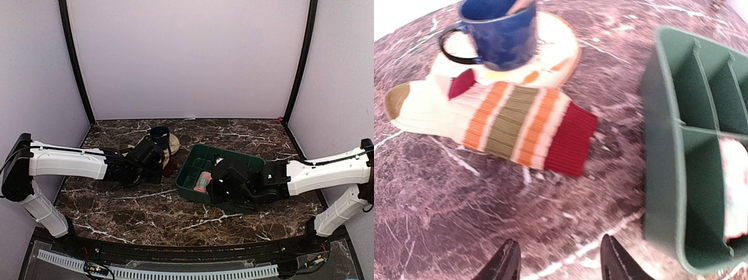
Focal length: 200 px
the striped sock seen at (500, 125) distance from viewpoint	193 mm
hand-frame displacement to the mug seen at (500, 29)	56 mm to the left, 114 mm up, 134 mm forward
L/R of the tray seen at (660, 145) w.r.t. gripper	right
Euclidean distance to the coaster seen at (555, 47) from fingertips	238 mm
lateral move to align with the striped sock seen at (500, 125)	58 mm to the left
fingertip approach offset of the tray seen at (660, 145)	84 mm
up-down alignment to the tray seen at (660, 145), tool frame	14 mm up
